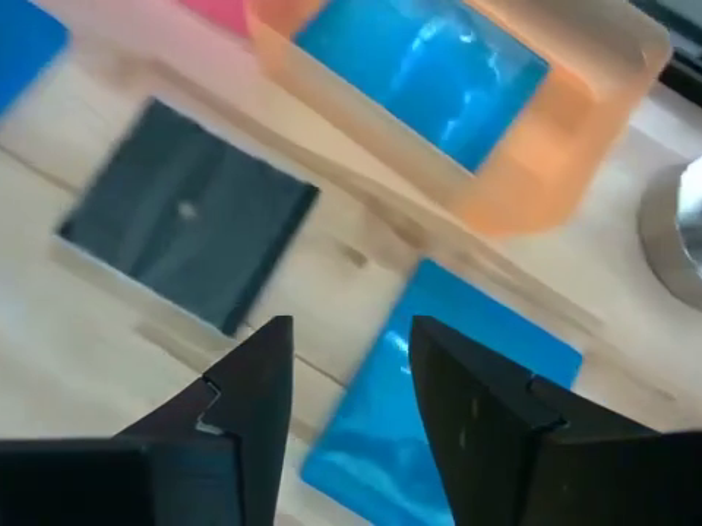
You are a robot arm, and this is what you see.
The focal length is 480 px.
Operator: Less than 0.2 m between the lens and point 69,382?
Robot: No.
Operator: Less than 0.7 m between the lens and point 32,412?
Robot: Yes.
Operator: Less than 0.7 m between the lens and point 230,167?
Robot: Yes.
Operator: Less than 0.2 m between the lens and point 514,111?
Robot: No.
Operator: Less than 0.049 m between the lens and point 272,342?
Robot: No.
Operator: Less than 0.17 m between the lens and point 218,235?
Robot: No.
